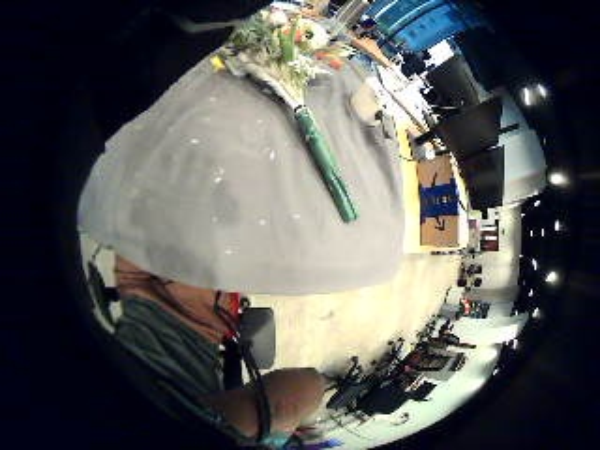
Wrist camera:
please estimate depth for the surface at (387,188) 34.3 centimeters.
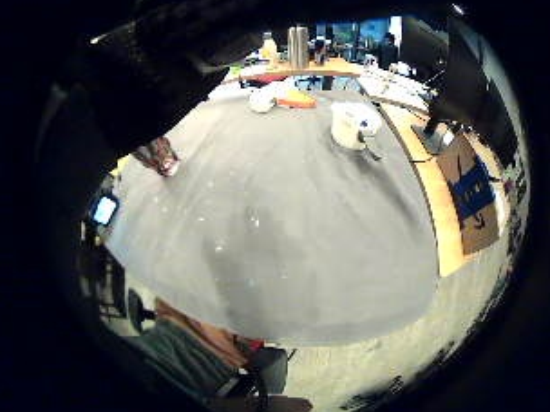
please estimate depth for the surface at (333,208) 26.1 centimeters.
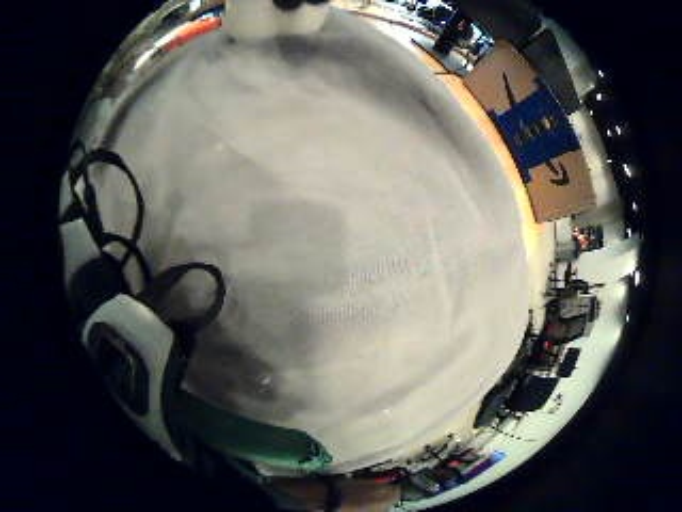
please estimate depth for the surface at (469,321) 8.9 centimeters.
